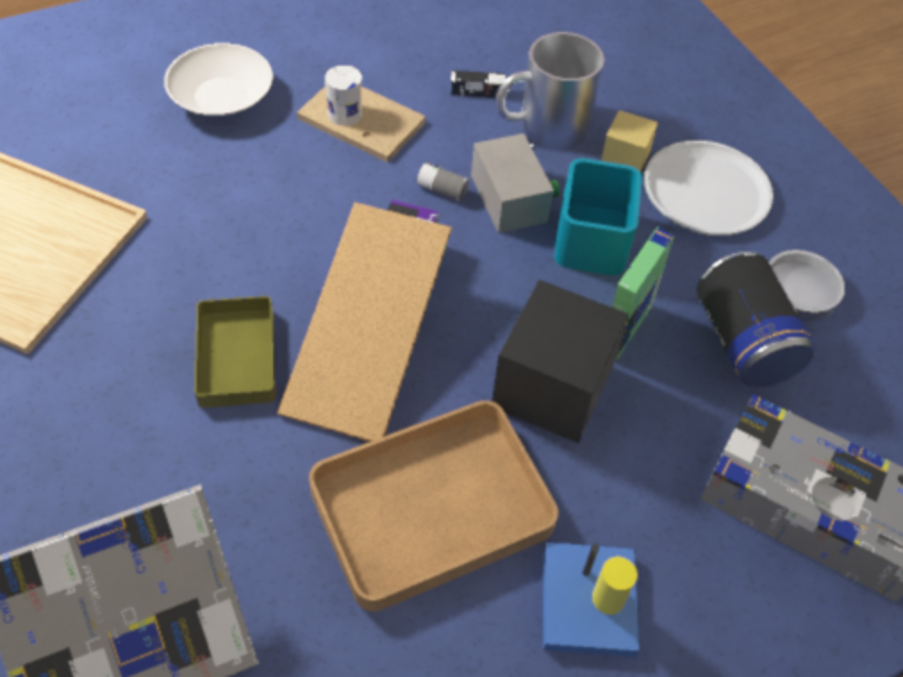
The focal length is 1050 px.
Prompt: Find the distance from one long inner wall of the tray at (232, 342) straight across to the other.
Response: ~2.6 inches.

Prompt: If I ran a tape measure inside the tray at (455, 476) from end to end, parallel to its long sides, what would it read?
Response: ~6.8 inches.

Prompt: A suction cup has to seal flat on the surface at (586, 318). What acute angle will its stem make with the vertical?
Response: ~0 deg.

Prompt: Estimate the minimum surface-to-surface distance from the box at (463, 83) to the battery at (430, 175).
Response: ~5.2 inches.

